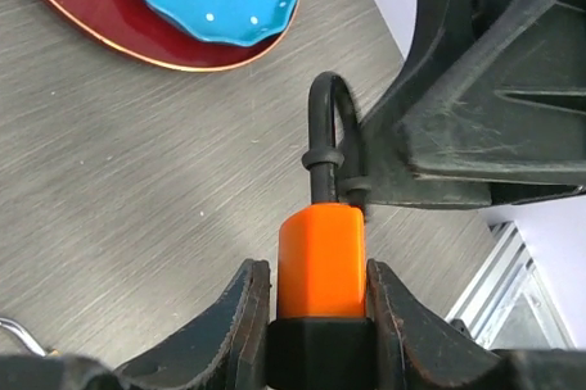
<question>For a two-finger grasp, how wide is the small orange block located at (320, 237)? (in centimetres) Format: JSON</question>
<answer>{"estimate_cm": 2.1}</answer>
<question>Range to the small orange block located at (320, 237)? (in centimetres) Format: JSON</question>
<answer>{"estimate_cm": 12.4}</answer>
